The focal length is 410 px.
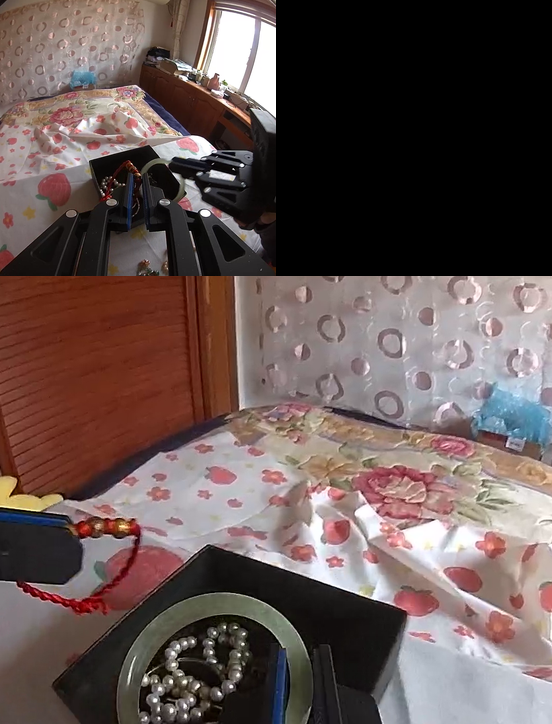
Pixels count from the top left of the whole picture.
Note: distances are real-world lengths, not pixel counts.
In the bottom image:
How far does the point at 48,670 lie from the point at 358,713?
0.232m

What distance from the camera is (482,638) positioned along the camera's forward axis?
0.521 meters

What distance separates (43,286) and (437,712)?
1.035 metres

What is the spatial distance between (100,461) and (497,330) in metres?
1.666

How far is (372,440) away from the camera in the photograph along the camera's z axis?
4.058ft

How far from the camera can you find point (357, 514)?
0.823m

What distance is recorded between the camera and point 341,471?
1.073m

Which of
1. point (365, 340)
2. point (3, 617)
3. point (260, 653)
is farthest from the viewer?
point (365, 340)

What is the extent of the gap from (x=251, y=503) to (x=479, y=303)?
1.440 meters

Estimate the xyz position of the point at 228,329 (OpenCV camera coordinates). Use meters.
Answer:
(-0.268, -0.947, 2.109)

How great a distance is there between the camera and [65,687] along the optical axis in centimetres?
15.8

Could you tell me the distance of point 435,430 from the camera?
1878mm

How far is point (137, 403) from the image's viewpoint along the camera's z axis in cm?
110.3

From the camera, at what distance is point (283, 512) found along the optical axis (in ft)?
2.928

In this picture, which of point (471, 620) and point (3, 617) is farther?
point (471, 620)

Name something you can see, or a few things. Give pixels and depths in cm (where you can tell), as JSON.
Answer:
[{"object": "wooden wardrobe", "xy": [71, 311], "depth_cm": 82.3}, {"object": "pale green jade bangle", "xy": [196, 608]}, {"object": "black open box", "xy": [355, 635], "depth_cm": 19.8}, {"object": "white pearl necklace", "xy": [189, 681]}, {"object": "bracelet", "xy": [106, 527]}]

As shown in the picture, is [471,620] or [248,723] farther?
[471,620]

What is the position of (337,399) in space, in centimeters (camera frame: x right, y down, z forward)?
(31.4, -53.0, 207.9)
